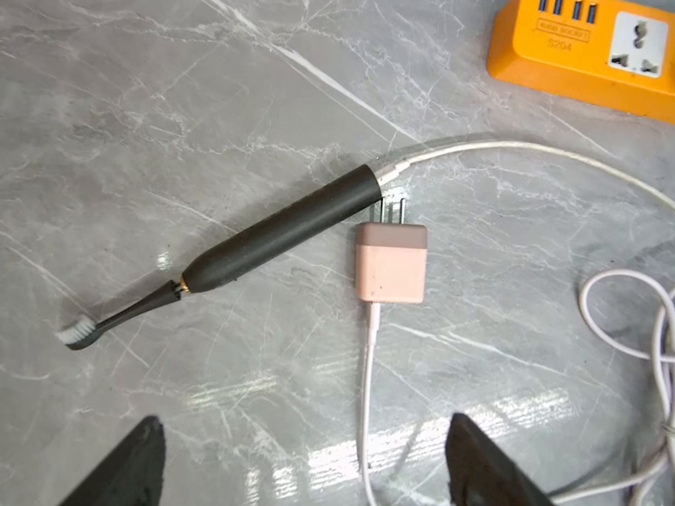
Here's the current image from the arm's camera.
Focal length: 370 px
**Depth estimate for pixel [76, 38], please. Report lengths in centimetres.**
~22.8 centimetres

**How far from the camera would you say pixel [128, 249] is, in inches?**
~9.3 inches

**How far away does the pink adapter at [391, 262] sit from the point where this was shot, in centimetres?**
~22.9 centimetres

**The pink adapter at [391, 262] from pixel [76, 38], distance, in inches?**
~10.0 inches

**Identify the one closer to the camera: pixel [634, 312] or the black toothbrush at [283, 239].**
The black toothbrush at [283, 239]

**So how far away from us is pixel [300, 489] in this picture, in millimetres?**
~254 millimetres

